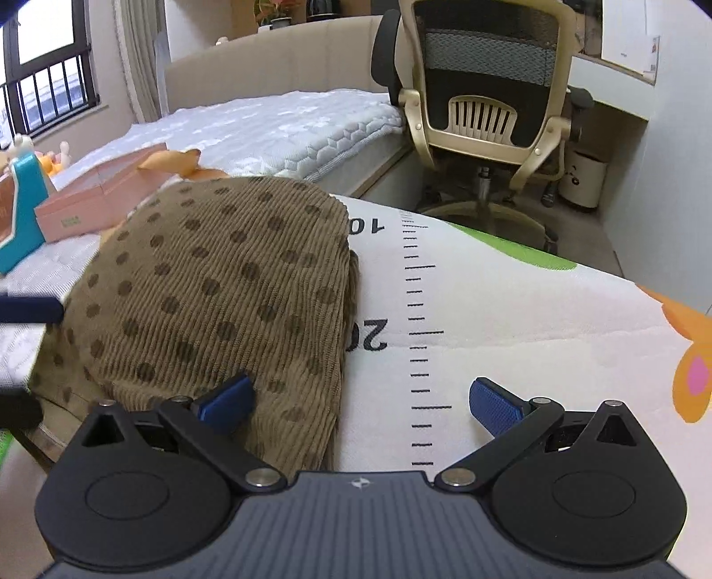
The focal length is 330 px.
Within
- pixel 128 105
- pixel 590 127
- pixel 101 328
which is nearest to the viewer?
pixel 101 328

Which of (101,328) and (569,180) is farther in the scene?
(569,180)

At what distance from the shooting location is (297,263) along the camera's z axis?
17.7cm

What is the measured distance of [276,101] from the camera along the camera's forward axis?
1.04m

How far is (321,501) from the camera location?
0.05 m

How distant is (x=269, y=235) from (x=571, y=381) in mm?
195

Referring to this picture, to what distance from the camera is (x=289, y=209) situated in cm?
19.5

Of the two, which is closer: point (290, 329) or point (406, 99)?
point (290, 329)

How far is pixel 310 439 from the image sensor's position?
0.14m

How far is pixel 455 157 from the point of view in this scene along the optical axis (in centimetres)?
89.2

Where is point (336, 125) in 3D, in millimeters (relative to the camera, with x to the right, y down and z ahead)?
(-62, -405, 674)

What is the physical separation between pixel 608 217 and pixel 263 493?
1.75 meters

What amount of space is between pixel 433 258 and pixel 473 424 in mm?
125

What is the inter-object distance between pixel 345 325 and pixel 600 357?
0.16 meters

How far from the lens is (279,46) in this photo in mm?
1062

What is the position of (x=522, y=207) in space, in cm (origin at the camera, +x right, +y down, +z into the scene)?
(73.6, -44.6, 136.4)

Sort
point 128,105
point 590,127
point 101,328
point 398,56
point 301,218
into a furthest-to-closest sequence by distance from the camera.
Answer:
point 128,105 → point 590,127 → point 398,56 → point 301,218 → point 101,328

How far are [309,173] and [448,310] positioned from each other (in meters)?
0.45

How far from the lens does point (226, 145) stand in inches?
24.18

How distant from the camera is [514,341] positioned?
0.19 meters

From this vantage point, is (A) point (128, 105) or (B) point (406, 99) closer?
(B) point (406, 99)

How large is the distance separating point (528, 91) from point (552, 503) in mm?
975

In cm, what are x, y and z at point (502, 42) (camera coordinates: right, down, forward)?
(36.3, -68.2, 60.5)
